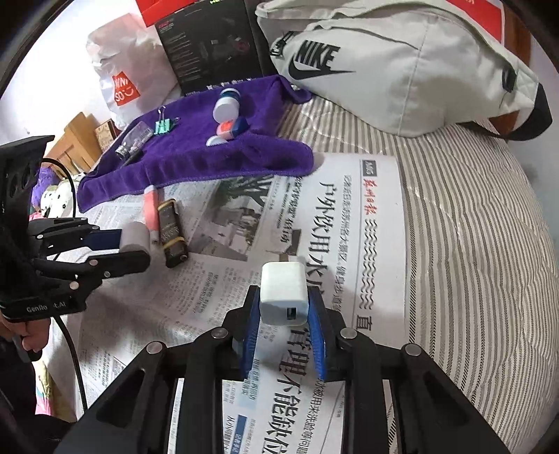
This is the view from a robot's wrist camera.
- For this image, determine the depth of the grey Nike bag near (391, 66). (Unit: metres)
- I'd say 0.142 metres.
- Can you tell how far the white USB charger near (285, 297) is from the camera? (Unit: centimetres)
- I'd say 10.7 centimetres.
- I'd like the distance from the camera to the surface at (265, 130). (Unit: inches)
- Maybe 7.4 inches.
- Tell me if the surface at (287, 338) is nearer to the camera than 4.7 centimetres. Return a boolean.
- false
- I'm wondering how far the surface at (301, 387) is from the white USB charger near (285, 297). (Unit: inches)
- 2.2 inches or so.
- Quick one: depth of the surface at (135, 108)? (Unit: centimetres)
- About 35.0 centimetres from the camera.
